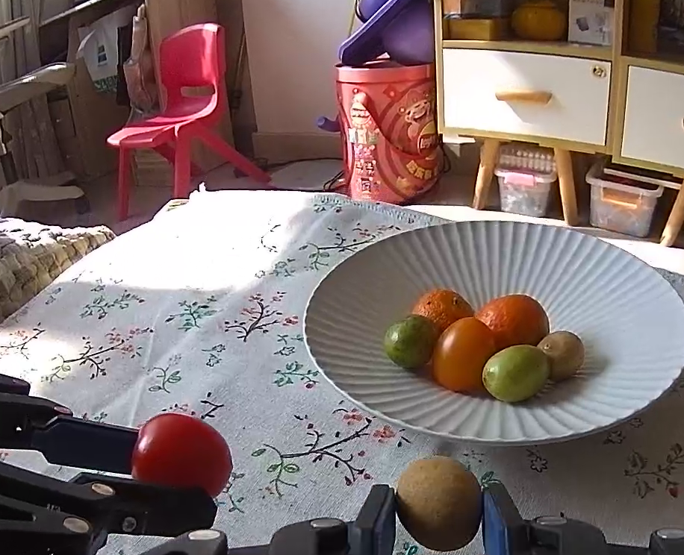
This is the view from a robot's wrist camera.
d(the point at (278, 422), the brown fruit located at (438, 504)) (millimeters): 172
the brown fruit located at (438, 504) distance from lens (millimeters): 122
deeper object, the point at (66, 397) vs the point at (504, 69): point at (504, 69)
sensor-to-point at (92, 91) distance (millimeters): 1890
